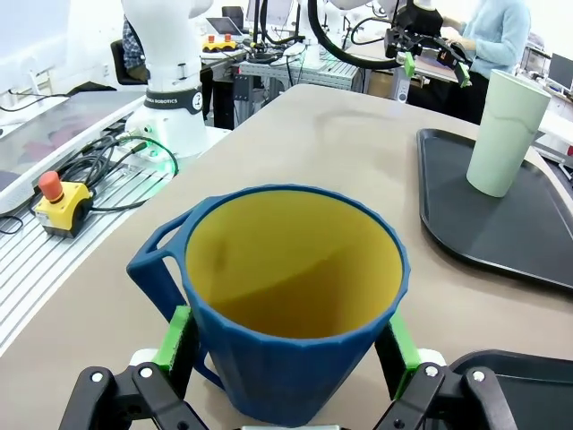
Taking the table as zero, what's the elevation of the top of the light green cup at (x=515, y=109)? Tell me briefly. It reaches 15.7 centimeters.
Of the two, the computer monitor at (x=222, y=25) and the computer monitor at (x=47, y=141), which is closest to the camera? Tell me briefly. The closer one is the computer monitor at (x=47, y=141).
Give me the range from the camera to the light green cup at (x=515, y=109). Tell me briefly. Roughly 29.8 centimeters.
